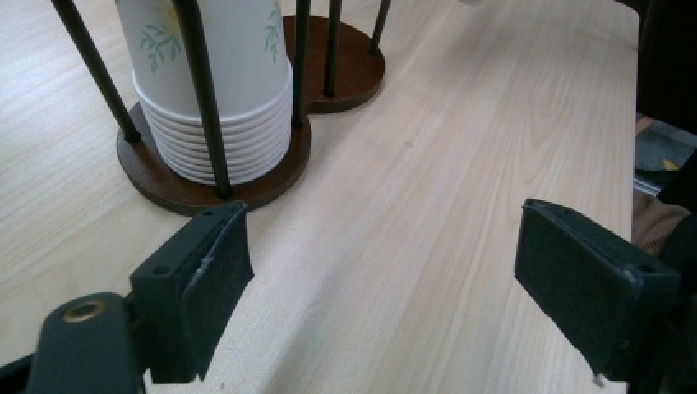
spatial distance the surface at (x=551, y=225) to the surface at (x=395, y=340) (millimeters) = 104
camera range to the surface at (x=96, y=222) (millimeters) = 176
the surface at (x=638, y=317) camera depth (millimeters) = 63
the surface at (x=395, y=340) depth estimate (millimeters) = 164
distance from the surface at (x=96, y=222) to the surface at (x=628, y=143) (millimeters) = 361
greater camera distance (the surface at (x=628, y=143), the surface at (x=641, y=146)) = surface at (x=641, y=146)
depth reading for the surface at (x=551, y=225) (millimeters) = 82
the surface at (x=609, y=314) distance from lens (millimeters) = 67
